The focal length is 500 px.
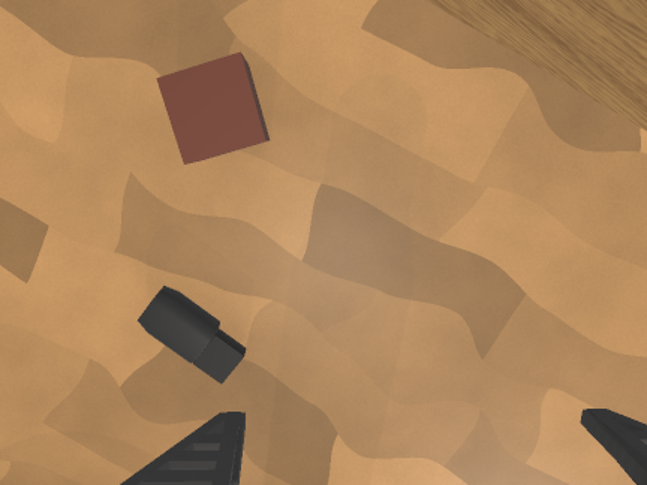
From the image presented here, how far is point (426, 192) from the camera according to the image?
19.5cm

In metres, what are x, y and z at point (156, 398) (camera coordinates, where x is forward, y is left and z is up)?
(0.206, 0.071, -0.066)

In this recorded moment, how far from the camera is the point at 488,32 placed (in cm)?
108.5

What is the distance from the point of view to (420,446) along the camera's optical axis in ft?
0.710

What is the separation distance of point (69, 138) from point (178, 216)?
0.162 ft

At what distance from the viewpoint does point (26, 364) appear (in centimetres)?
20.0

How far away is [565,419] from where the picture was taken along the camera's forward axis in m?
0.217

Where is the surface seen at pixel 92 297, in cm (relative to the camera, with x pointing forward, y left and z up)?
(19.6, 9.4, -2.2)

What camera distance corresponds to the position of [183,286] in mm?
197

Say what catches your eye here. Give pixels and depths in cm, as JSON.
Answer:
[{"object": "cube", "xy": [213, 108], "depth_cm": 15.8}, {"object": "plug", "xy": [192, 334], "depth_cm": 18.4}]

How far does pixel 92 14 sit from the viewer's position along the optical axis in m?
0.176

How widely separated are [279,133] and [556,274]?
0.119 m

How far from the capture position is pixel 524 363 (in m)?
0.211

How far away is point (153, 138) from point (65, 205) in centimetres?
4.4
